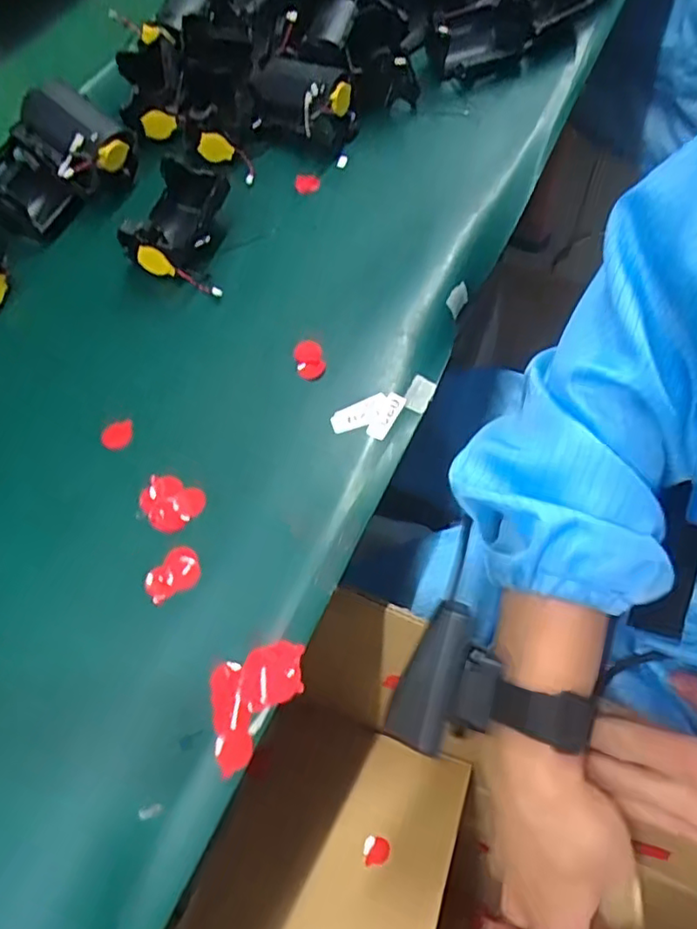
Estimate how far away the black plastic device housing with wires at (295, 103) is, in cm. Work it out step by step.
Endpoints: (250, 94), (352, 94)
Actual span ≈ 7.4 cm
Apparent span = 352 - 250 = 102 px
Focal length ≈ 610 px
Depth = focal length × actual span / apparent span = 610 × 7.4 / 102 = 44.3 cm
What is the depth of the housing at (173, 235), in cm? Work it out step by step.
Endpoints: (172, 155), (172, 279)
Actual span ≈ 7.9 cm
Apparent span = 279 - 155 = 124 px
Depth = focal length × actual span / apparent span = 610 × 7.9 / 124 = 38.9 cm
